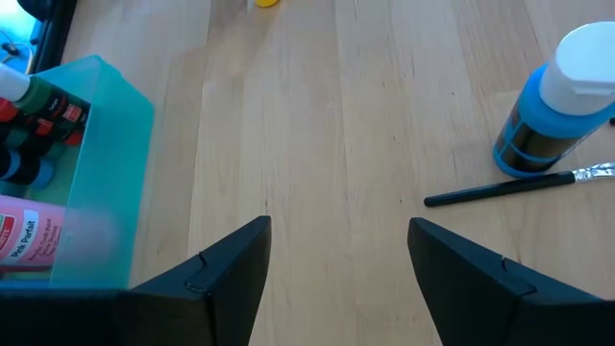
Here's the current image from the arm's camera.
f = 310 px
Which horizontal and vertical shift centers the end effector on the blue bottle at (552,106)?
(A) 0.088 m left, then 0.039 m up
(B) 0.088 m right, then 0.039 m up
(C) 0.088 m right, then 0.039 m down
(D) 0.088 m left, then 0.039 m down
(B)
Q: lateral offset of the green tray at (96,164) from the end effector's fingertips.
(A) 0.186 m left
(B) 0.186 m right
(A)
